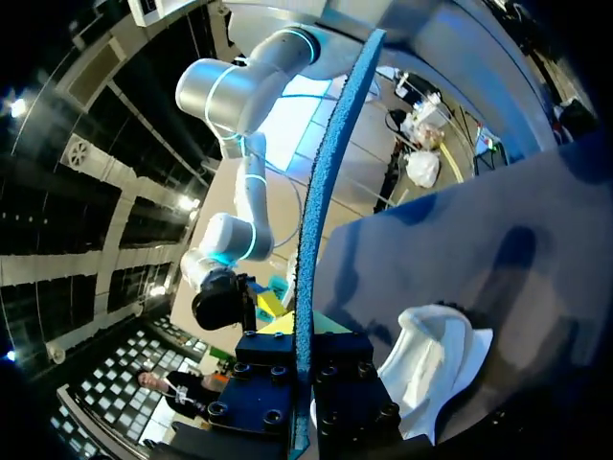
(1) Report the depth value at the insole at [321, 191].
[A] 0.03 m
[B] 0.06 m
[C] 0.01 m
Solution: [B]
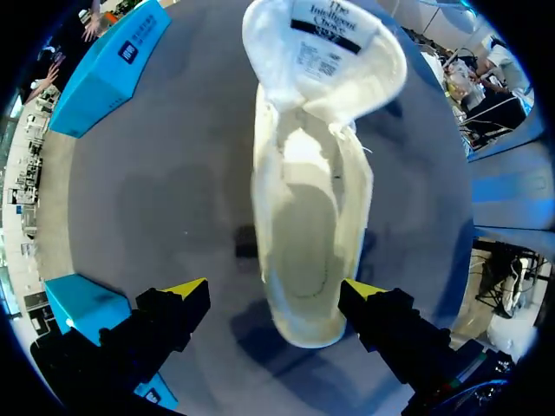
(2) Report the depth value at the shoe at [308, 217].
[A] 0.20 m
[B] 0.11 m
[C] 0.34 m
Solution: [A]
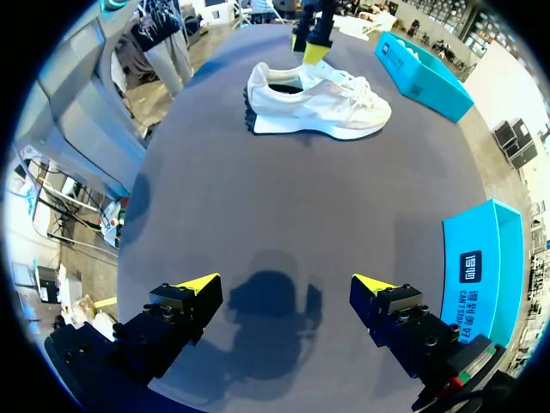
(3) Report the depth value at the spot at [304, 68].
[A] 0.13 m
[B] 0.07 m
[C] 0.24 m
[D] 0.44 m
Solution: [C]
